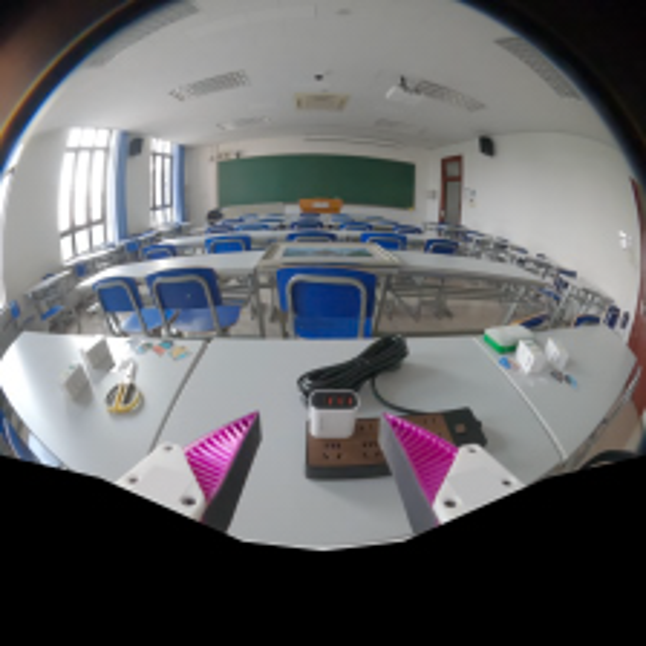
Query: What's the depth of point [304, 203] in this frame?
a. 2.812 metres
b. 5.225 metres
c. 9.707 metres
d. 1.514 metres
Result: b
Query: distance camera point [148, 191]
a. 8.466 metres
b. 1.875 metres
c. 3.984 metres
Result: c
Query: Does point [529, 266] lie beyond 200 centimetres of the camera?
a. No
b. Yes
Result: b
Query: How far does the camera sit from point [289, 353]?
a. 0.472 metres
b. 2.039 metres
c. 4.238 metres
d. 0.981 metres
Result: a
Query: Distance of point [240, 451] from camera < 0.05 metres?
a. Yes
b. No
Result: b
